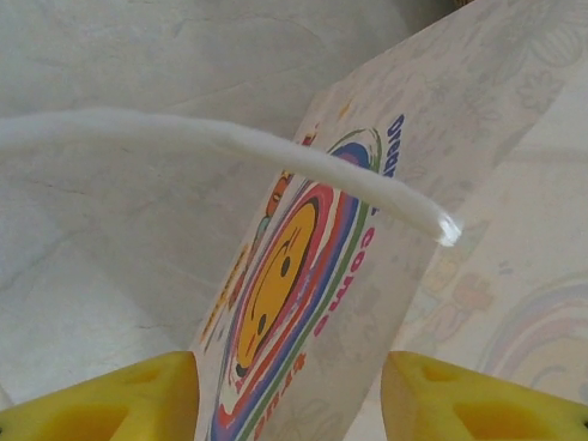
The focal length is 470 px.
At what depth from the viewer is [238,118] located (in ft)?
1.068

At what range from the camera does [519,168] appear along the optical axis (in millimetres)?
357

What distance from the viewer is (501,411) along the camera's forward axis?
0.072 meters

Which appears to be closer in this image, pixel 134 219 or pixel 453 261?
pixel 134 219

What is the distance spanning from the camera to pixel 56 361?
1.064ft

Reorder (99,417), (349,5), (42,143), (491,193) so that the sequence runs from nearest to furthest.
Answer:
1. (99,417)
2. (42,143)
3. (349,5)
4. (491,193)

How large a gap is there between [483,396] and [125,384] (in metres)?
0.056

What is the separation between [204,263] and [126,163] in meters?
0.087

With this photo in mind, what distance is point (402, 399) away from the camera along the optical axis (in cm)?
8.0

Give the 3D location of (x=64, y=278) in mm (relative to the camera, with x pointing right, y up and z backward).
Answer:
(-157, -39, -318)

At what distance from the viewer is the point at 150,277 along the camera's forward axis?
32.9 centimetres

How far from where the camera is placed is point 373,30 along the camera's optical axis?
33.6 cm

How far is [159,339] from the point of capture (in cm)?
33.6

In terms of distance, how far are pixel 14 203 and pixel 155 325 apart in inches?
4.91

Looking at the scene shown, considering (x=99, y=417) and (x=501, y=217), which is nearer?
(x=99, y=417)

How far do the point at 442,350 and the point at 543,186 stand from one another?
0.148 metres

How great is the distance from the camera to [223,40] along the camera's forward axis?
1.039ft

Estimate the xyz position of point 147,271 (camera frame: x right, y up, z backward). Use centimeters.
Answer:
(-10.2, -3.5, -32.8)

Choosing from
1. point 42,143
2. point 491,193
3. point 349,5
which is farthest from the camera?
point 491,193

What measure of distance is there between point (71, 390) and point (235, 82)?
27.7cm

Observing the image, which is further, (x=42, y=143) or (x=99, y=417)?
(x=42, y=143)

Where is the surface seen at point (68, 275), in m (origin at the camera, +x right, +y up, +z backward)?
(-0.154, -0.037, -0.318)

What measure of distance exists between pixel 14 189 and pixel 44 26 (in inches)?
4.26
